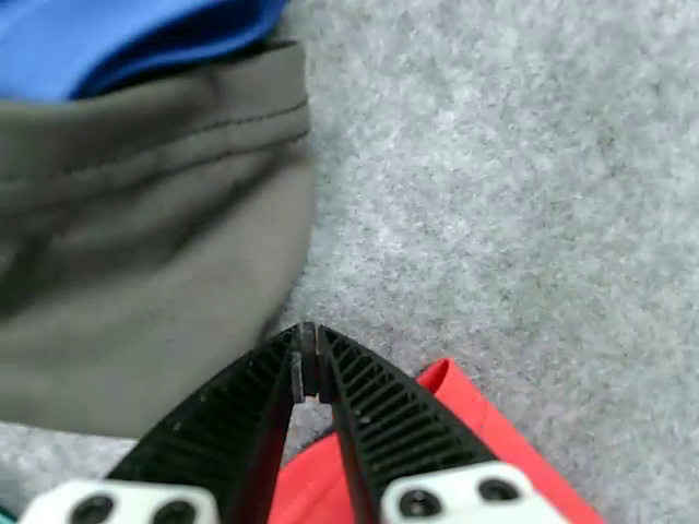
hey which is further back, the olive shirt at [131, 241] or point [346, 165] point [346, 165]
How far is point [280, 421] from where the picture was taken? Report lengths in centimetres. 10.6
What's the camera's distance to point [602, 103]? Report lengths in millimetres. 142
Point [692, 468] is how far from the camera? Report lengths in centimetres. 18.1
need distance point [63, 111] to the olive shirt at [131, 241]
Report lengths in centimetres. 3.7
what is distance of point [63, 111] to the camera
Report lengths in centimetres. 7.0
